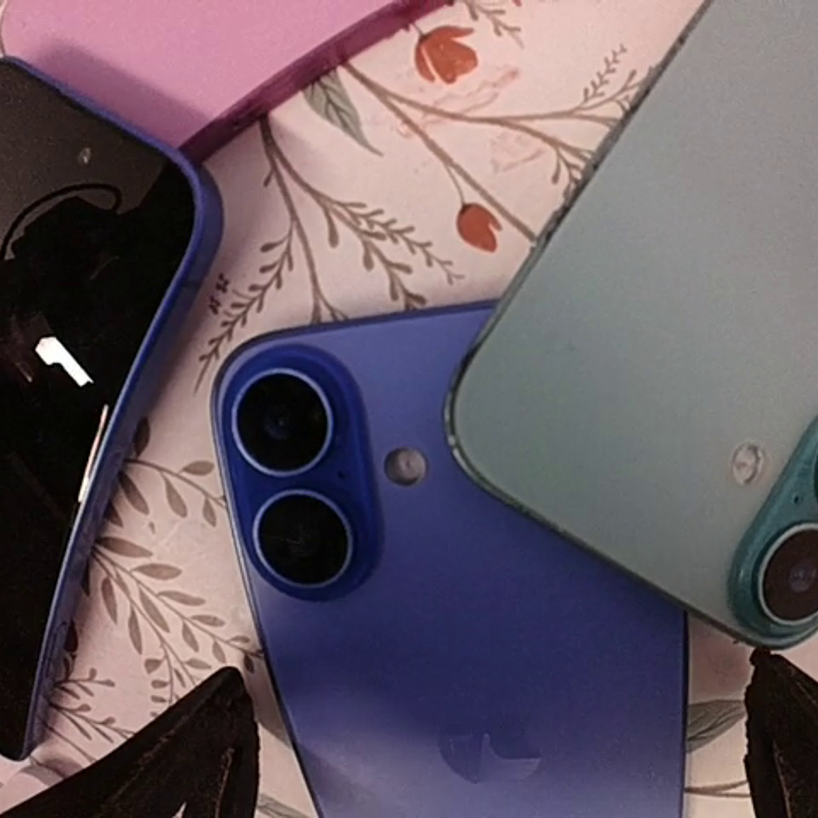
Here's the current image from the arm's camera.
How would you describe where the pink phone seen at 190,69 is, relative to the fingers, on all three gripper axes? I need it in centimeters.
left by 5.2, then up by 10.5, then forward by 3.1

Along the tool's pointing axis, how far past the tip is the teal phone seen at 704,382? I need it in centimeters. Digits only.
0.8

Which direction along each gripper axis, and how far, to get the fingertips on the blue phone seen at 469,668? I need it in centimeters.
left by 0.5, then up by 1.2, then back by 0.2

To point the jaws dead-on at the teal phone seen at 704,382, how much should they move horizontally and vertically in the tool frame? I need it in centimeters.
right by 2.8, then up by 5.8

